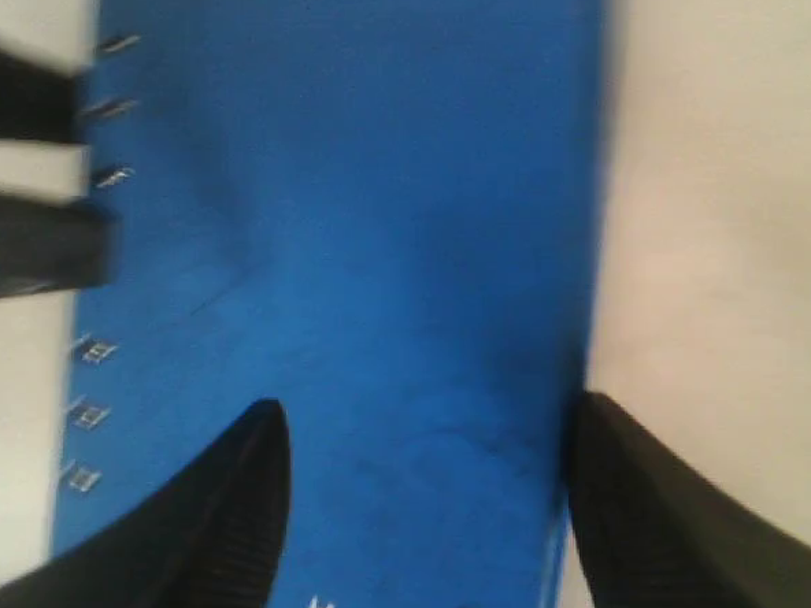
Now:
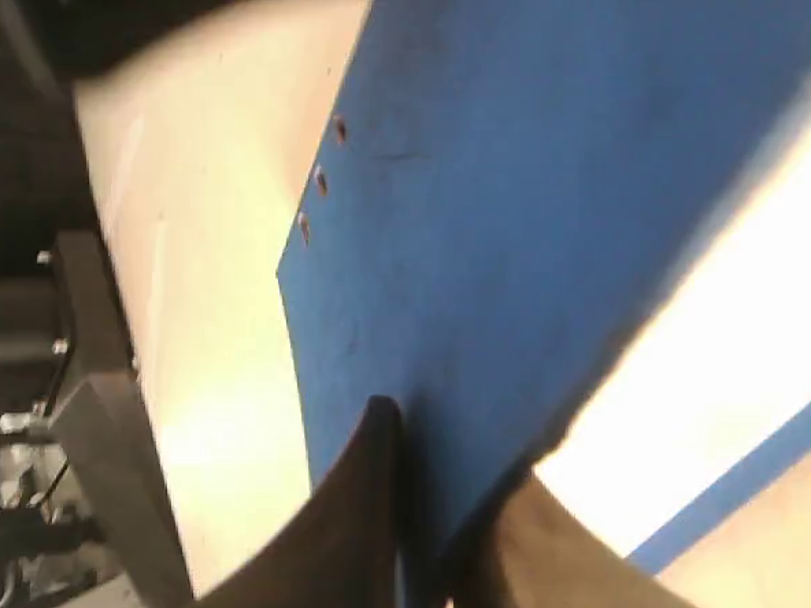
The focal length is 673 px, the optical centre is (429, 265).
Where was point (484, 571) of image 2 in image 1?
on the gripper
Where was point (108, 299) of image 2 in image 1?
out of view
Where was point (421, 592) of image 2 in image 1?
on the gripper
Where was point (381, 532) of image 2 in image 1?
on the gripper
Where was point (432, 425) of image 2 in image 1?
on the gripper
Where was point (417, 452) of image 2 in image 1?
on the gripper
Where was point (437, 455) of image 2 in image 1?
on the gripper
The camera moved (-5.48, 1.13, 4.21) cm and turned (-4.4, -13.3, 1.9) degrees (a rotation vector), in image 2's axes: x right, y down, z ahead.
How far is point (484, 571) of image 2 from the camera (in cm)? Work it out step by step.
Same point in image 1: it moves with the camera, so can't triangulate
Depth by eye ≈ 6.9 cm
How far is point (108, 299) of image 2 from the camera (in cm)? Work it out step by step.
Same point in image 1: out of view, so can't triangulate
Depth by eye ≈ 43.4 cm
